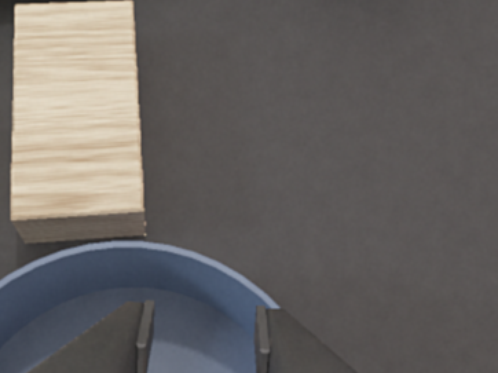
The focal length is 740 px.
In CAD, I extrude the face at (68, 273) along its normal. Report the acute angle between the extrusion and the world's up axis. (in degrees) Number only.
90
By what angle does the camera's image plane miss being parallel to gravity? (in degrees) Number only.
69
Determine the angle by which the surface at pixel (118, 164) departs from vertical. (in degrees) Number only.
90
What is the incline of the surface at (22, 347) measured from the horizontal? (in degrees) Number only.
0
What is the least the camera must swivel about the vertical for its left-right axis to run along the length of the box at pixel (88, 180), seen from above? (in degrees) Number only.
84
